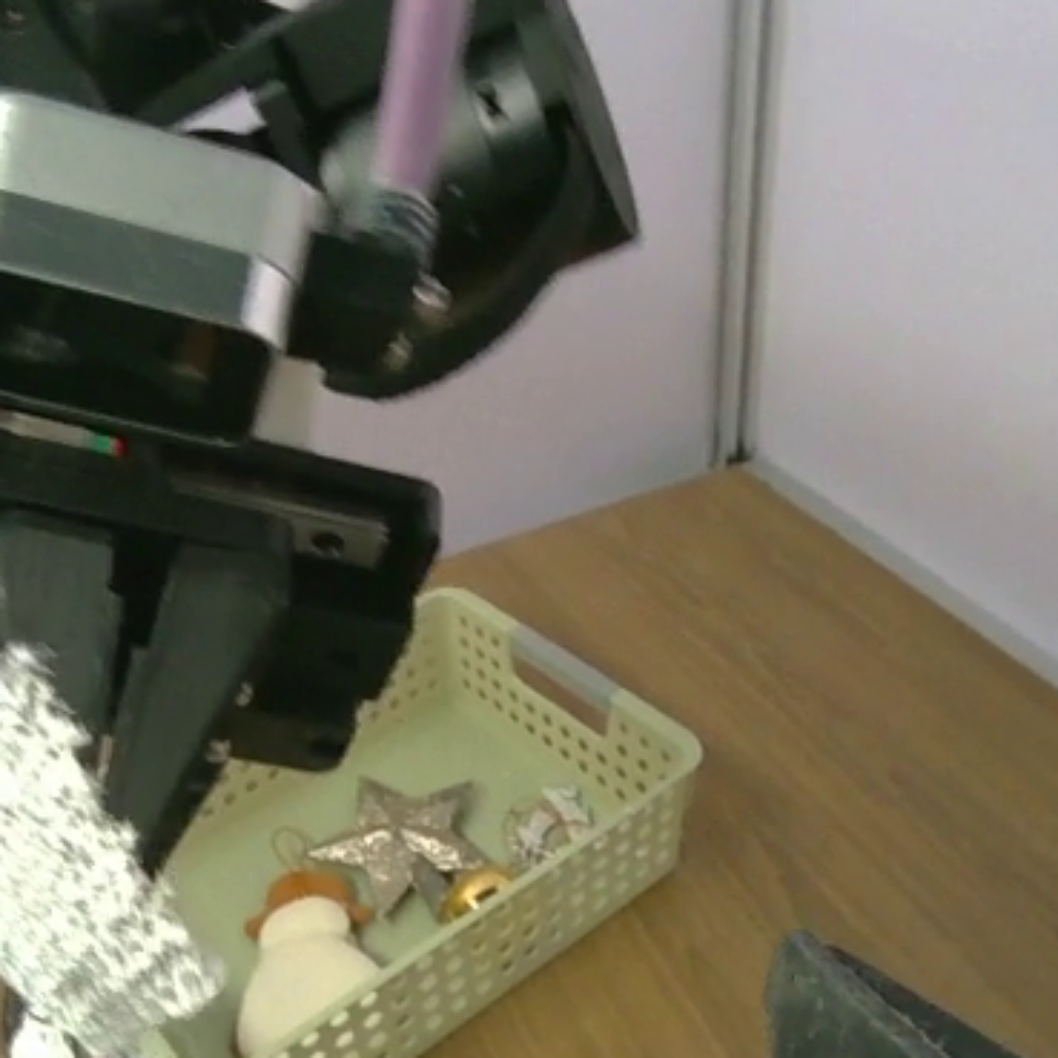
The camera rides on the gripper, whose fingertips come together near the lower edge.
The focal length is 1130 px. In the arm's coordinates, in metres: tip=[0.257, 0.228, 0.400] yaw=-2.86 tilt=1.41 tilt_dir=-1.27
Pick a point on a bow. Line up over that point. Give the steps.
Bow: at (50, 893)
Spot straight below the gripper: below the image
Gap right in the image ~ -0.028 m
Gap up in the image ~ 0.009 m
Image right, in the arm's axes = (cos(yaw), sin(yaw)) = (cos(-2.86), sin(-2.86)) = (-0.961, -0.278)
Image up, in the arm's axes = (-sin(yaw), cos(yaw)) = (0.278, -0.961)
Move = gap right * image right + gap up * image up = -0.028 * (-0.961, -0.278) + 0.009 * (0.278, -0.961) = (0.029, -0.001) m
Target = tip + move = (0.257, 0.228) + (0.029, -0.001) = (0.286, 0.227) m
Length of the move = sqrt(0.029**2 + (-0.001)**2) = 0.029 m
Already lined up (within 0.02 m)? 0.029 >= 0.02, so no
